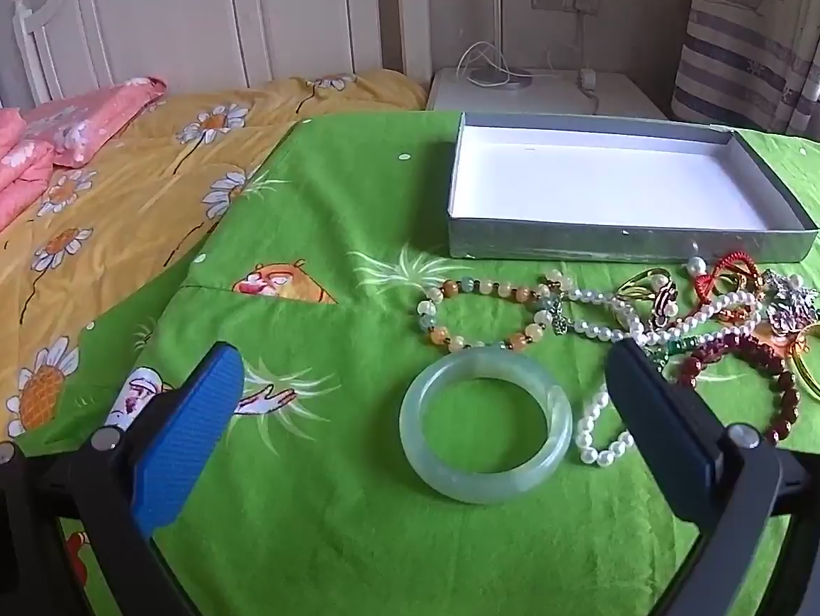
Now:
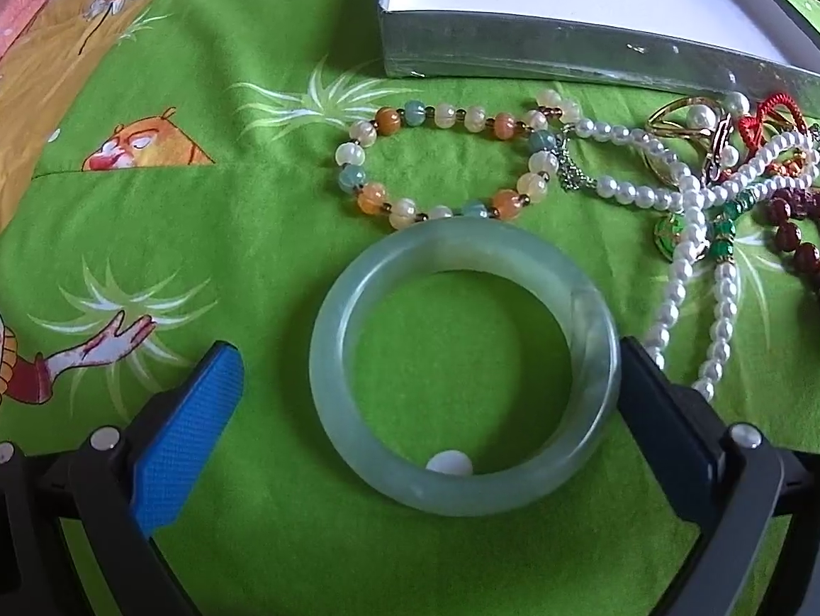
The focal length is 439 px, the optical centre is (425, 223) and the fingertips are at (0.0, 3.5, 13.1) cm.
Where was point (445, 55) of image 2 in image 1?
[490, 245]
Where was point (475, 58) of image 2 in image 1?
[509, 248]
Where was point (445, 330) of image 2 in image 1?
[476, 411]
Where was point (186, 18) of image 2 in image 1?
[303, 188]
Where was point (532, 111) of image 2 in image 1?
[541, 284]
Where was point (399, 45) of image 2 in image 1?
[460, 239]
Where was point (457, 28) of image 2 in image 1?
[499, 229]
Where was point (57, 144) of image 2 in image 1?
[205, 266]
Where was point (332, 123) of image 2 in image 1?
[414, 286]
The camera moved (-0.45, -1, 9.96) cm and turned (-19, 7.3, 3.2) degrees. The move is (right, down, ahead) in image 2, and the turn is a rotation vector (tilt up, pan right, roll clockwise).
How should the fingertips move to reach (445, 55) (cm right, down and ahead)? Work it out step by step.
Match in image 1: (490, 245)
Lens distortion: too large to triangulate
Estimated depth ≈ 17.2 cm
Right of the camera ≈ 0.8 cm
Down from the camera ≈ -7.0 cm
Offset = (right, down, depth) - fingertips = (0.8, -7.0, 17.2) - (0.0, 3.5, 13.1) = (0.8, -10.5, 4.1) cm
Would the fingertips close on that exact spot? no
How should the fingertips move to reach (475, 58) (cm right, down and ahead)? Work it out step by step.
Match in image 1: (509, 248)
Lens distortion: too large to triangulate
Estimated depth ≈ 17.4 cm
Right of the camera ≈ 2.1 cm
Down from the camera ≈ -6.9 cm
Offset = (right, down, depth) - fingertips = (2.1, -6.9, 17.4) - (0.0, 3.5, 13.1) = (2.1, -10.4, 4.3) cm
Would the fingertips close on that exact spot? no
